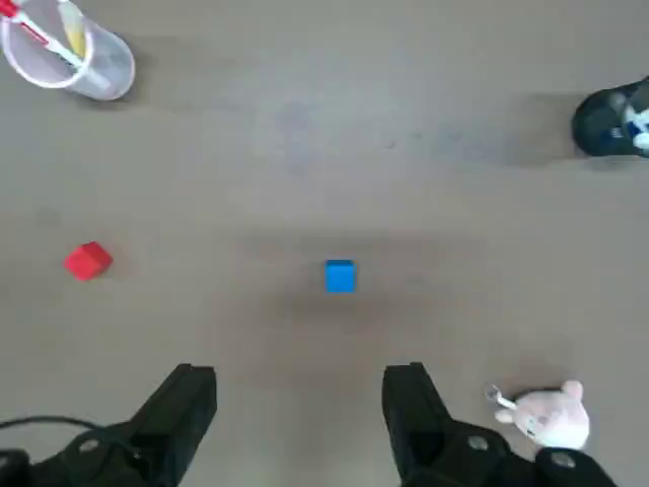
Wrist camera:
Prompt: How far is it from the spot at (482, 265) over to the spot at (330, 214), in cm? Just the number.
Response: 21.6

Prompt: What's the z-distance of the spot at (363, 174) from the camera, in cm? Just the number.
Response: 50.4

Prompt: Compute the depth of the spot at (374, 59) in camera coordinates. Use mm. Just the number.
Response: 477

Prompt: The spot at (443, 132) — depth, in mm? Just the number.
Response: 493

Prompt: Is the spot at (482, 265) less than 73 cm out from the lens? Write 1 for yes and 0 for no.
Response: 1

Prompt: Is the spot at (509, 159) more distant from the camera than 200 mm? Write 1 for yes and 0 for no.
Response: 1

